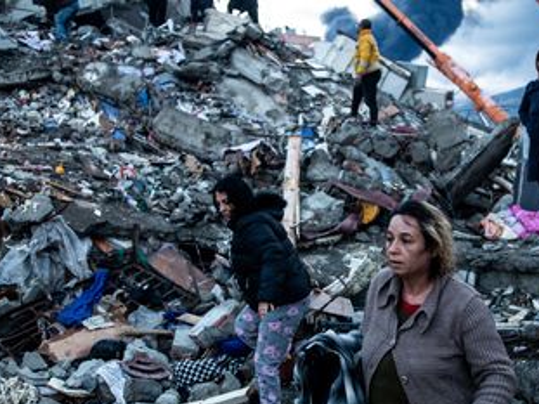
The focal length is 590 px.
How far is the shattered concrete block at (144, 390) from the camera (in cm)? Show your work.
Endpoints: (124, 390), (163, 390)
Actual size ≈ 28.7 cm
Apparent size = 163 - 124 = 39 px
Distance from the camera = focal length * actual size / apparent size = 590 * 28.7 / 39 = 434.2 cm
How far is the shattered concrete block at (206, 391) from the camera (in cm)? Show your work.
Endpoints: (188, 394), (220, 386)
Actual size ≈ 23.6 cm
Apparent size = sqrt((220 - 188)^2 + (394 - 386)^2) = 33 px
Distance from the camera = focal length * actual size / apparent size = 590 * 23.6 / 33 = 421.9 cm
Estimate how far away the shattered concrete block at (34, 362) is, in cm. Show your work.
Endpoints: (20, 364), (48, 364)
Actual size ≈ 22.3 cm
Apparent size = 48 - 20 = 28 px
Distance from the camera = focal length * actual size / apparent size = 590 * 22.3 / 28 = 469.9 cm
